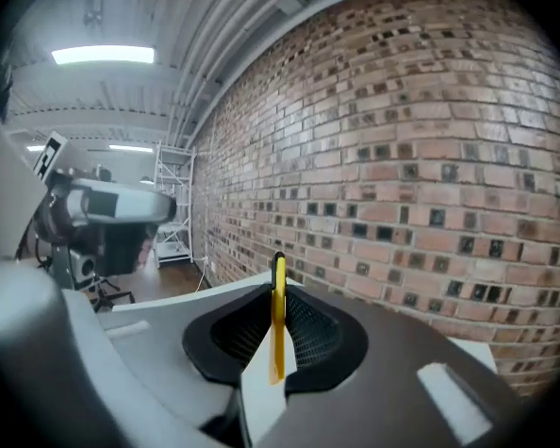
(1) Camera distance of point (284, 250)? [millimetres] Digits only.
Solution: 674
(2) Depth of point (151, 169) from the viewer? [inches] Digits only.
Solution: 125.9
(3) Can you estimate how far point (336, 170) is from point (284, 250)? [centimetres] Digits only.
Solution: 42.0
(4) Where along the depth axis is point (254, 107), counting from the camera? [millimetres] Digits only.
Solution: 818
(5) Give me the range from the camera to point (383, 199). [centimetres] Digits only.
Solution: 36.4
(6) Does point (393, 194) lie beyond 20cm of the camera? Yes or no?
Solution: Yes
